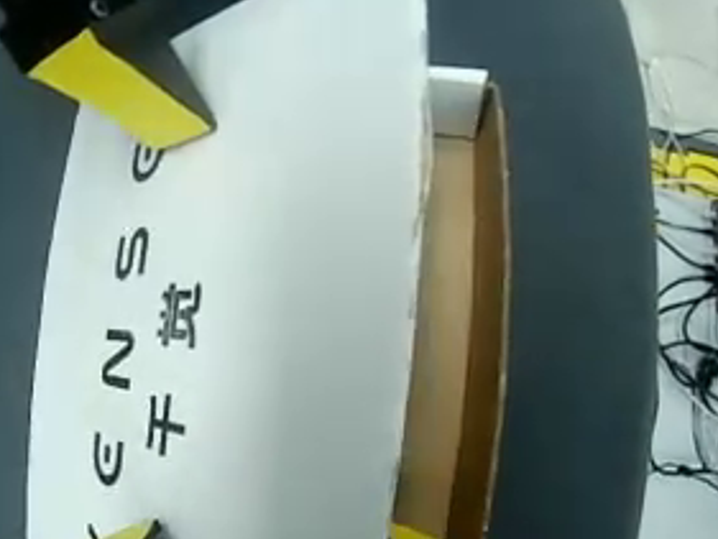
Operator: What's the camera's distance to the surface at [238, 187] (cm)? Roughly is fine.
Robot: 12 cm
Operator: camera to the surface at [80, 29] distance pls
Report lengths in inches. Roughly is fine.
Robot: 3 in
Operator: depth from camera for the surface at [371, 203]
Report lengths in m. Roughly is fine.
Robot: 0.10 m
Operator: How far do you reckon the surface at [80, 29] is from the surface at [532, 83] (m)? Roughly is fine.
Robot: 0.18 m
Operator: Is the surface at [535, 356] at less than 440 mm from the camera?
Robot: yes
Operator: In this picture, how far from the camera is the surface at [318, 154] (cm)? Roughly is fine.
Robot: 11 cm
